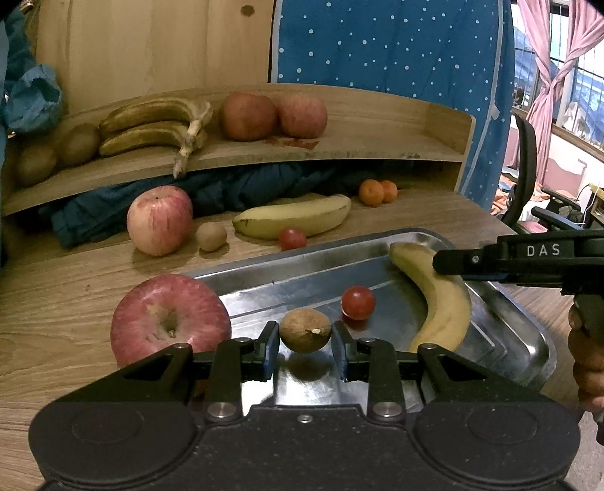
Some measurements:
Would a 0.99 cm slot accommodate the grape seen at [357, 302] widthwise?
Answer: nope
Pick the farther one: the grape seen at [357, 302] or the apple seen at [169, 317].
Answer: grape
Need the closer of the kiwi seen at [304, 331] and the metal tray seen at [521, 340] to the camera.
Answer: kiwi
